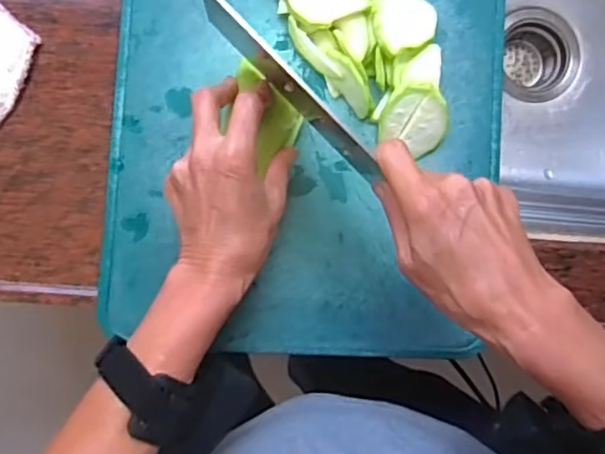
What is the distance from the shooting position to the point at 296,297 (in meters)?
0.488

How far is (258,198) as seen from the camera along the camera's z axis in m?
0.404

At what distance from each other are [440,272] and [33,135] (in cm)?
33.4

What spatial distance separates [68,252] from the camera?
1.627ft

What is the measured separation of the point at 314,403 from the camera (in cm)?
46.6

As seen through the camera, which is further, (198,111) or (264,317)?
(264,317)

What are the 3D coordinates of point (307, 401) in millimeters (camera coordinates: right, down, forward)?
(4, 125, 472)

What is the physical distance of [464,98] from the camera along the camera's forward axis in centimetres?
49.1

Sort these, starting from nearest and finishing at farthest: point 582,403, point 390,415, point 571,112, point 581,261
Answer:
point 582,403 < point 390,415 < point 581,261 < point 571,112

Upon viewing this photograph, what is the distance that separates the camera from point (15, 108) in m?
0.488

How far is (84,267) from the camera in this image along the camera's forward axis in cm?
49.7

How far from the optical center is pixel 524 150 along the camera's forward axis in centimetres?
71.5

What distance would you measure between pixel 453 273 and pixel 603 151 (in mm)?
494

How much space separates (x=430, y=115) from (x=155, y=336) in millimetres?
250

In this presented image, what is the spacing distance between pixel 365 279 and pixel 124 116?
0.221m

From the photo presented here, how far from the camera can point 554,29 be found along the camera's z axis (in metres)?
0.718

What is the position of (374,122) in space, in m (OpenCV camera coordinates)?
(0.056, -0.081, 0.485)

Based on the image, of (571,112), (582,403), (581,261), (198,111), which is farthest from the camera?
(571,112)

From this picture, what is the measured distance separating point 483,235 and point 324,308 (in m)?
0.184

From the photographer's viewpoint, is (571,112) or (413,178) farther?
(571,112)

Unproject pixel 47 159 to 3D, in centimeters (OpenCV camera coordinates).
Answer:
(-19.4, -5.2, 49.6)

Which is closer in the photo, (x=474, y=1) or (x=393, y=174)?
(x=393, y=174)

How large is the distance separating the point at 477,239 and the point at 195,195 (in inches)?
6.91
